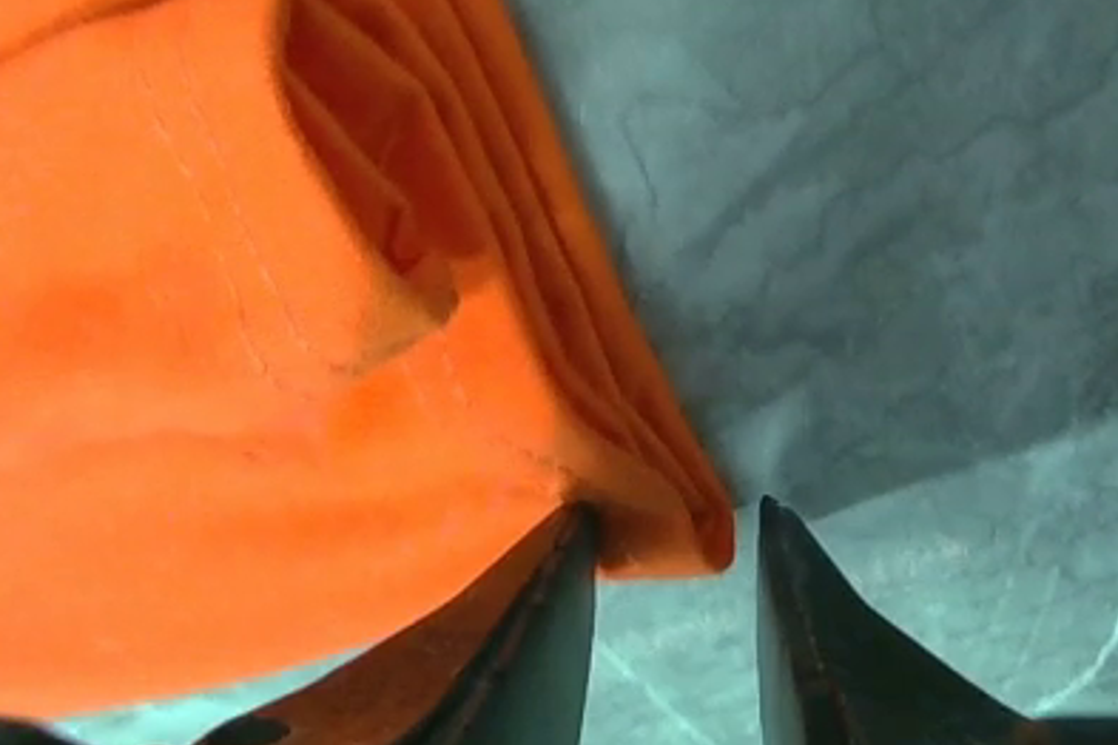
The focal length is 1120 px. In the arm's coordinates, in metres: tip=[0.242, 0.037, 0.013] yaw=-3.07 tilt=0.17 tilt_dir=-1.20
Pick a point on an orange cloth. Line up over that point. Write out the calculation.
Orange cloth: at (209, 325)
Going straight down, the gripper lands at: (674, 531)
Error right in the image ~ -0.042 m
Error up in the image ~ 0.048 m
Image right, in the arm's axes = (cos(yaw), sin(yaw)) = (cos(-3.07), sin(-3.07)) = (-0.997, -0.072)
Image up, in the arm's axes = (-sin(yaw), cos(yaw)) = (0.072, -0.997)
Move = error right * image right + error up * image up = -0.042 * (-0.997, -0.072) + 0.048 * (0.072, -0.997) = (0.045, -0.045) m
New position = tip + move = (0.242, 0.037) + (0.045, -0.045) = (0.287, -0.008) m
Distance to move = sqrt(0.045**2 + (-0.045)**2) = 0.064 m
Already lined up (within 0.02 m)? 0.064 >= 0.02, so no
